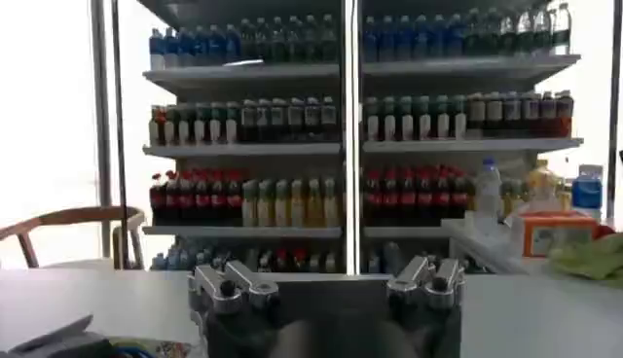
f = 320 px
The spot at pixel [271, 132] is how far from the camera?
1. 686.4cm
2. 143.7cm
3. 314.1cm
2.
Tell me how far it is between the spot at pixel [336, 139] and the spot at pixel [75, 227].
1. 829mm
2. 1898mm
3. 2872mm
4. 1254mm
2.
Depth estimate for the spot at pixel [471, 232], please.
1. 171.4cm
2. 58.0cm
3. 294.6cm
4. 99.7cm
4.
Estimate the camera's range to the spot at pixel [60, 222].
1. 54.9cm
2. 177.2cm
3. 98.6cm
2.
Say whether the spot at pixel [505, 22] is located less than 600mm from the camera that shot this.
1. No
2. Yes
1.
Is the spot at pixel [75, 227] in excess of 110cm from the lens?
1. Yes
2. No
1.
